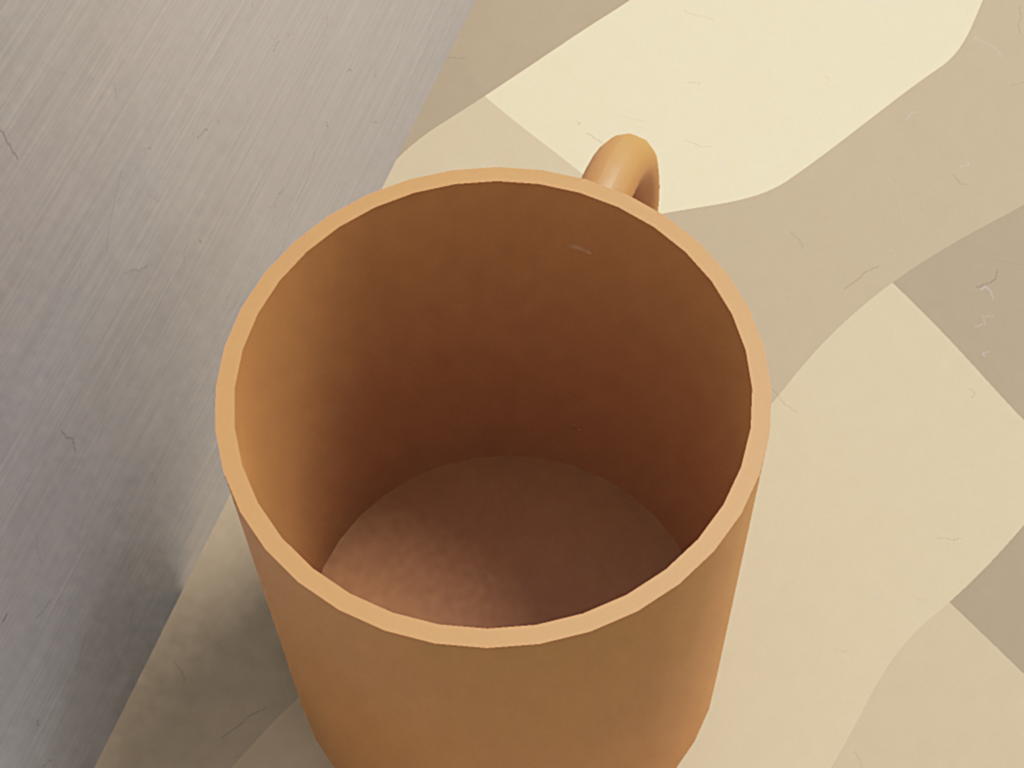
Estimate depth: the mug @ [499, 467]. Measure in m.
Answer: 0.387 m.
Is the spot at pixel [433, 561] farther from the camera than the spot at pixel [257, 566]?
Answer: Yes.
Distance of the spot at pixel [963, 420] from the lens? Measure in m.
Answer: 0.396 m, roughly.
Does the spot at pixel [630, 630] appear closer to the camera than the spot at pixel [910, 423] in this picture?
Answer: Yes.
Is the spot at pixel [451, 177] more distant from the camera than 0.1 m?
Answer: Yes.
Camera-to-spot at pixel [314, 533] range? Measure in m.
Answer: Close to 0.361 m.
